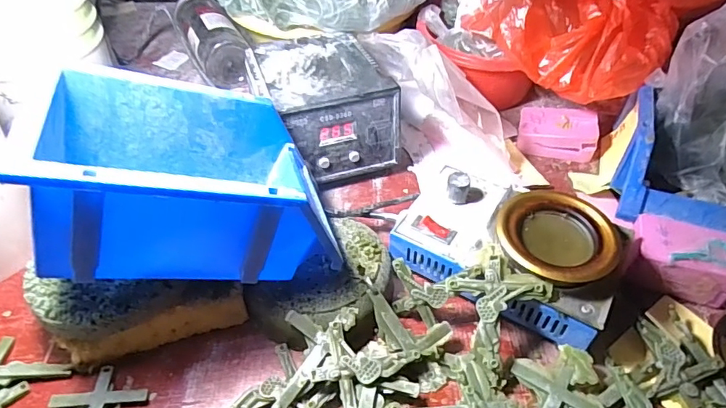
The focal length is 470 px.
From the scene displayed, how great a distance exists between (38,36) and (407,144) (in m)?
0.320

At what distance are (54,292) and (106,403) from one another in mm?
76

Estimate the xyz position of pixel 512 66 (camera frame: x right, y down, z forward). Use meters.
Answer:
(0.139, -0.128, 0.443)

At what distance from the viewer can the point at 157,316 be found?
30.7cm

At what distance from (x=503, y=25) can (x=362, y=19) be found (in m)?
0.135

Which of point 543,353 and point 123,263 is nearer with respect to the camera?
point 123,263

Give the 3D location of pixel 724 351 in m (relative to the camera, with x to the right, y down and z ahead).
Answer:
(0.244, 0.099, 0.320)

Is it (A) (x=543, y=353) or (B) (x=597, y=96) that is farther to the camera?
(B) (x=597, y=96)

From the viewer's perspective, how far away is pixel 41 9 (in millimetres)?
346

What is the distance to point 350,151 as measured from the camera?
417 mm

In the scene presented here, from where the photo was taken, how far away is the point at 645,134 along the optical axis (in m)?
0.368

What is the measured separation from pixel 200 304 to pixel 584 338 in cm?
25.1

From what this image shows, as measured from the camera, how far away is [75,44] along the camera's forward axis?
14.47 inches

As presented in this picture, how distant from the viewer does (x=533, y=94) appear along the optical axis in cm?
53.1

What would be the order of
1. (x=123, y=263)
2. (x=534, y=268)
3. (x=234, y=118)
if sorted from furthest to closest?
1. (x=234, y=118)
2. (x=534, y=268)
3. (x=123, y=263)

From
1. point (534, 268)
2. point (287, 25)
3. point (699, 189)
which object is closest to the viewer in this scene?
point (534, 268)

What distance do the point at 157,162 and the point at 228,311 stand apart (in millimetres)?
119

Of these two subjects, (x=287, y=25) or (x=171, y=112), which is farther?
(x=287, y=25)

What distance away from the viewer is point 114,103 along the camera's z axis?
0.308m

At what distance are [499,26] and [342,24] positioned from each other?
0.152 meters

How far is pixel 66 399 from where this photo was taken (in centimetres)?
29.5

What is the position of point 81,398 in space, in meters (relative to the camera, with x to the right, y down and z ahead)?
(-0.176, 0.121, 0.297)

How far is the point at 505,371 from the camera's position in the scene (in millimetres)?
307
